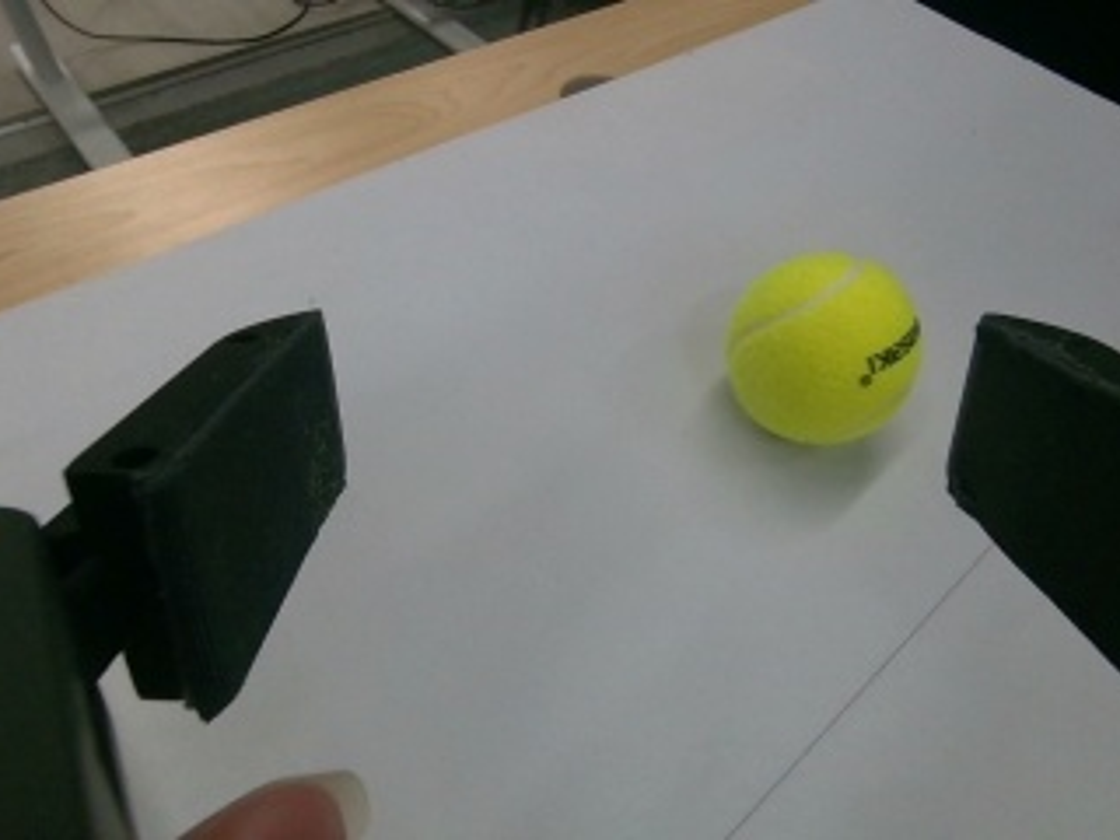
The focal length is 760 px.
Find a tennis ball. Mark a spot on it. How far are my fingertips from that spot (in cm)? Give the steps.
Where the fingertips would meet: at (631, 387), depth: about 10.8 cm
Tennis ball: at (824, 348), depth: about 24.0 cm
Ahead = object depth - fingertip depth = 24.0 - 10.8 = 13.2 cm
Right of the fingertips: about 6.7 cm
Down from the fingertips: about -1.8 cm
Total distance = sqrt(ahead^2 + right^2 + down^2) = sqrt(13.2^2 + 6.7^2 + (-1.8)^2) = 14.9 cm
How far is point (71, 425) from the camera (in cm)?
25.6
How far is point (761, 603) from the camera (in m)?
0.240
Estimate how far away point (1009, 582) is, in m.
0.255
